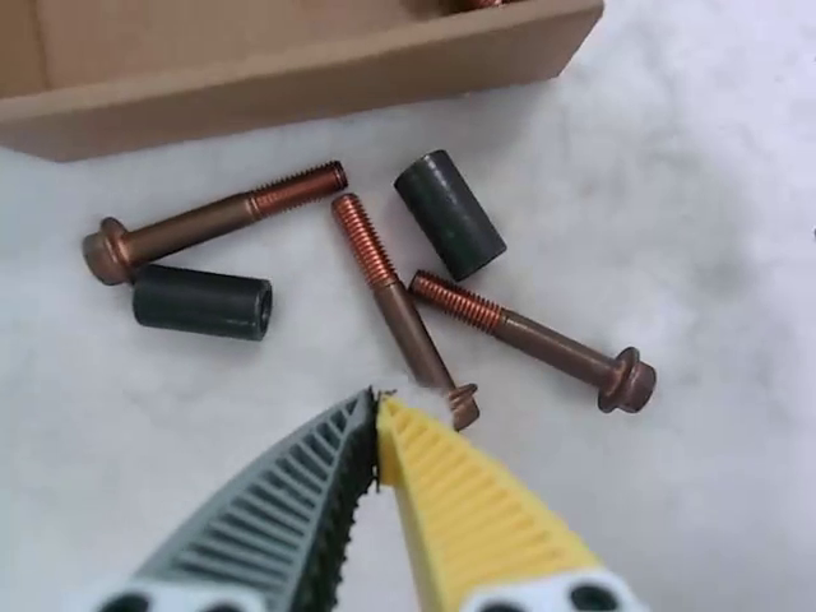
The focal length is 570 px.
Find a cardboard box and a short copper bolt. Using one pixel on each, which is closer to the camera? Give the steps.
Cardboard box: pixel (168, 75), depth ~ 13.7 cm
Short copper bolt: pixel (115, 251), depth ~ 16.1 cm
Comparison: 13.7 < 16.1
Closer: cardboard box
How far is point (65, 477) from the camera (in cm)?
17.4
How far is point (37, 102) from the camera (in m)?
0.137
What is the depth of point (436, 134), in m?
0.183
